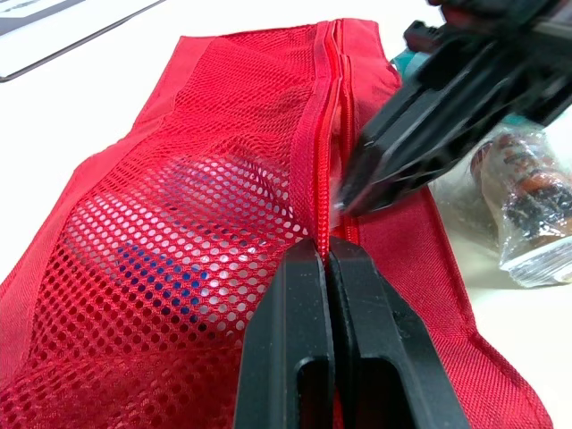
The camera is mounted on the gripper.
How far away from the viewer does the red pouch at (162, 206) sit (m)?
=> about 0.135 m
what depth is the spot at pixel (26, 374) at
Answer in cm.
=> about 10.7 cm
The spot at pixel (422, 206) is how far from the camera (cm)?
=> about 15.4 cm
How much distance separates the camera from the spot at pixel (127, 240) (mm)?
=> about 127 mm
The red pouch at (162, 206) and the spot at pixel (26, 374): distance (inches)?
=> about 2.7 in
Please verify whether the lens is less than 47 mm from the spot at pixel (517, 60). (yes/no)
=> no
